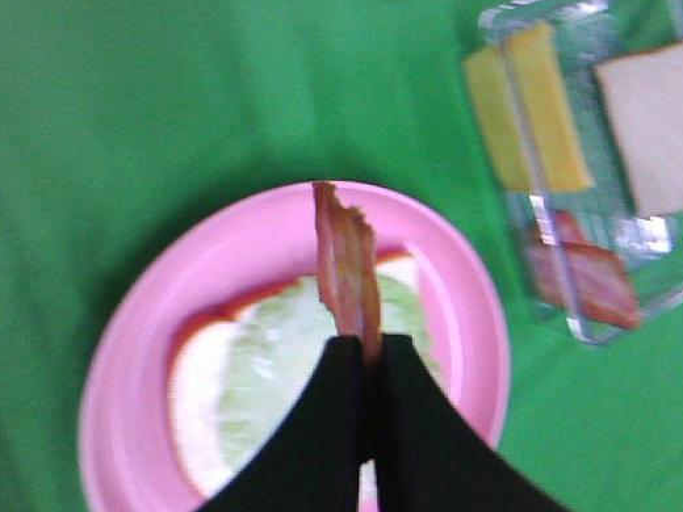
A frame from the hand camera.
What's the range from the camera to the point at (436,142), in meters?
0.367 m
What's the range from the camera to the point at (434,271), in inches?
13.8 in
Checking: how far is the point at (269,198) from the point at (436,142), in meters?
0.117 m
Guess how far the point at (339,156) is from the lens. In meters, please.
0.345 m
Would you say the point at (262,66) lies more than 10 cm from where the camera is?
yes
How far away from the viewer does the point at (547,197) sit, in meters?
0.341 m
